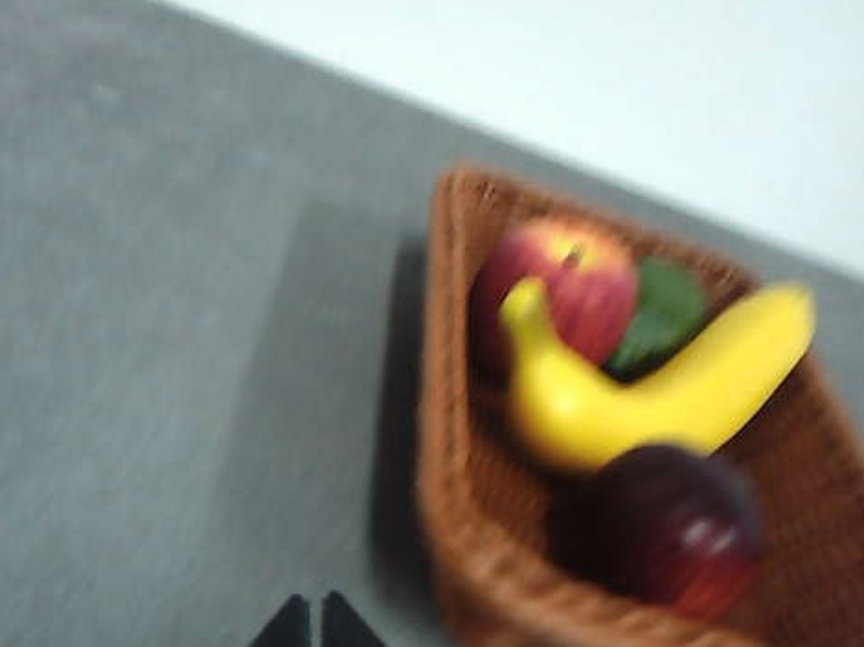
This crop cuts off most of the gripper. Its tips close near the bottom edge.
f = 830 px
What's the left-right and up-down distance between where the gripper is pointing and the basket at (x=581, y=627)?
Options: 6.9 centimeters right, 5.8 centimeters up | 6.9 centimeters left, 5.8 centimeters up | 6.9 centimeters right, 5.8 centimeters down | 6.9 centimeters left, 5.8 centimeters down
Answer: 6.9 centimeters right, 5.8 centimeters down
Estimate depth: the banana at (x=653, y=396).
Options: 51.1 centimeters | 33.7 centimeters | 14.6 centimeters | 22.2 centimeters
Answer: 33.7 centimeters
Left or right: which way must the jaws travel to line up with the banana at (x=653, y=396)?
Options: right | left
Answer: right
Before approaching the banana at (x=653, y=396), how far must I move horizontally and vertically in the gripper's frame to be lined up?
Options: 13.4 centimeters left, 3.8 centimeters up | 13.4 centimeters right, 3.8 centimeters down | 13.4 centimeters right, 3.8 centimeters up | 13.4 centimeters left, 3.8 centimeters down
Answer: 13.4 centimeters right, 3.8 centimeters down
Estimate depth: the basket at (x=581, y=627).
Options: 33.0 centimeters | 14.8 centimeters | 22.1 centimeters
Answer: 22.1 centimeters
